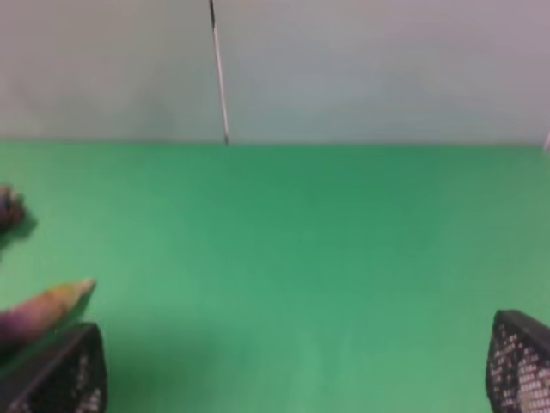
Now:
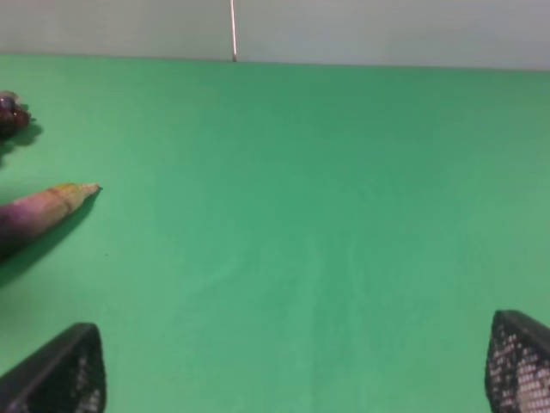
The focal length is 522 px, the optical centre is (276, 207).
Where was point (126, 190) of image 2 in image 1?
[120, 285]
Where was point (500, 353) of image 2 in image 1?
on the gripper
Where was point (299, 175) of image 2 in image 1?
[290, 262]
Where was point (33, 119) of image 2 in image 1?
[28, 212]
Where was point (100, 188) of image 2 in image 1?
[95, 285]
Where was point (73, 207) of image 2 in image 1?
[68, 308]
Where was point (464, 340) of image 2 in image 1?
out of view
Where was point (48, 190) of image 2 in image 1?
[44, 294]
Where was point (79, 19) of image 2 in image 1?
[73, 105]
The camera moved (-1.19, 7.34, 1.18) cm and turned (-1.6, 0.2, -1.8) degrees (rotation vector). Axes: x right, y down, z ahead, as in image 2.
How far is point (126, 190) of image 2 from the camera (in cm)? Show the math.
In image 1: (120, 285)
Lens distortion: small
Without the rotation = (120, 285) rotated by (1.6, -0.2, 1.8) degrees = (116, 265)
Disparity in y = 265 - 190 = 75 px
Pixels from centre = 265 - 207 = 58 px
Depth = (focal length · move down - pixels from centre · move ahead) / disparity = (522 · 7.34 - 58 · 1.18) / 75 = (3831.48 - 68.44) / 75 = 3763.04 / 75 = 50.2 cm
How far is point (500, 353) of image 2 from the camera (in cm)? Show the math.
In image 1: it moves with the camera, so can't triangulate
Depth by eye ≈ 11.2 cm
